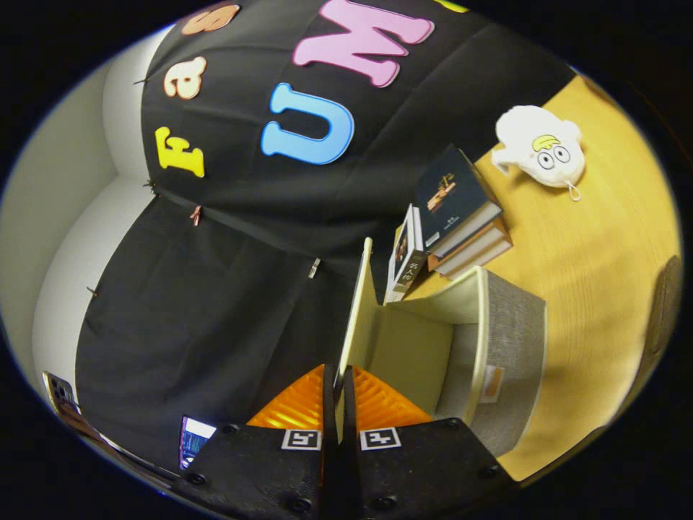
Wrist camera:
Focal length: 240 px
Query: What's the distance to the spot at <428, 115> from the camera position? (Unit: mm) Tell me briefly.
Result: The spot at <428, 115> is at a depth of 520 mm.
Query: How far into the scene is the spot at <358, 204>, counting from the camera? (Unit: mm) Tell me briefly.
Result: Looking through the camera, the spot at <358, 204> is about 904 mm away.
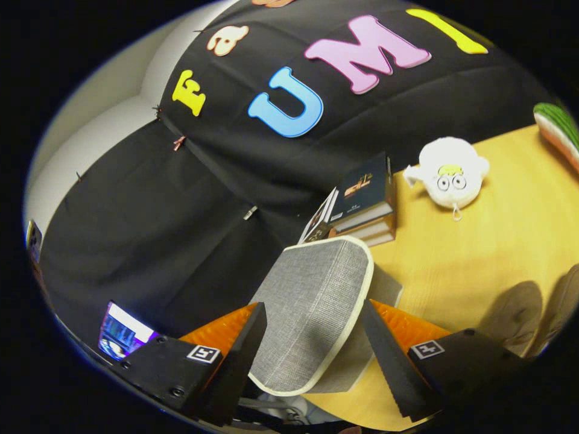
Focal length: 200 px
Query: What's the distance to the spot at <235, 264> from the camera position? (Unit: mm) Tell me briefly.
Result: The spot at <235, 264> is at a depth of 1092 mm.
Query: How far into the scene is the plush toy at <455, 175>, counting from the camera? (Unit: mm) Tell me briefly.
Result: Looking through the camera, the plush toy at <455, 175> is about 283 mm away.
